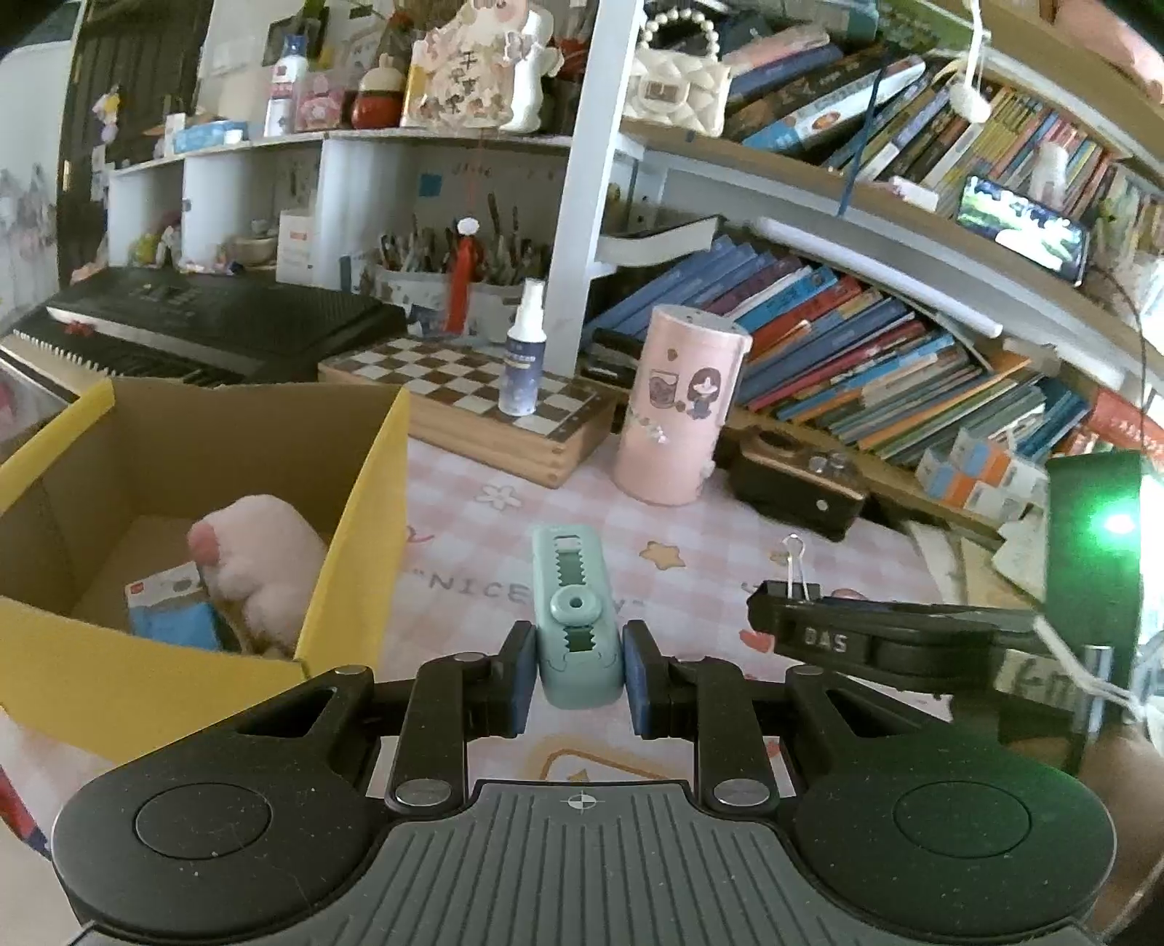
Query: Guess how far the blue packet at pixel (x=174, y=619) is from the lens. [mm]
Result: Its depth is about 209 millimeters.
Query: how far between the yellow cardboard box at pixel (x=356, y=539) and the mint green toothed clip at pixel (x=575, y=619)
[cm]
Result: approx 12.4 centimeters
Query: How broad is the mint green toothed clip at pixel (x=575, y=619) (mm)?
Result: Around 20 millimeters, I'd say.
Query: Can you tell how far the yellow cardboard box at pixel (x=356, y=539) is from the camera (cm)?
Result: Close to 21.4 centimeters.
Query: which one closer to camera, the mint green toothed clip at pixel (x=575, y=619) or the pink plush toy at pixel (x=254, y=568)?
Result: The mint green toothed clip, by the look of it.
